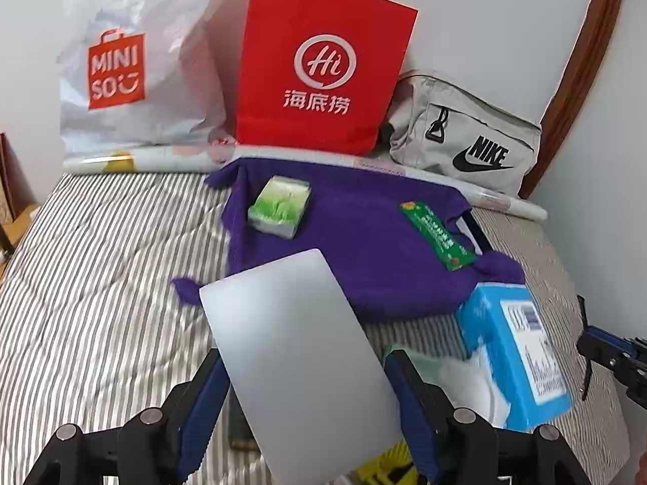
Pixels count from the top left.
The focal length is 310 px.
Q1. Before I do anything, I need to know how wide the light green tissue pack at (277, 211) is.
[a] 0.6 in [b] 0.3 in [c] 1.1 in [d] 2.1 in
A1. [d] 2.1 in

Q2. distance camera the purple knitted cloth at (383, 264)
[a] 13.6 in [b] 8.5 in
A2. [a] 13.6 in

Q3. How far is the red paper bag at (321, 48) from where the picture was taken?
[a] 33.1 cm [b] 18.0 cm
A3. [a] 33.1 cm

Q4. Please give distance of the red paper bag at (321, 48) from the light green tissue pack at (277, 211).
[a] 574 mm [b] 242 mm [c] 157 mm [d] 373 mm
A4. [b] 242 mm

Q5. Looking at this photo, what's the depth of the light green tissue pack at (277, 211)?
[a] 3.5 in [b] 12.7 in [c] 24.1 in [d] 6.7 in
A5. [b] 12.7 in

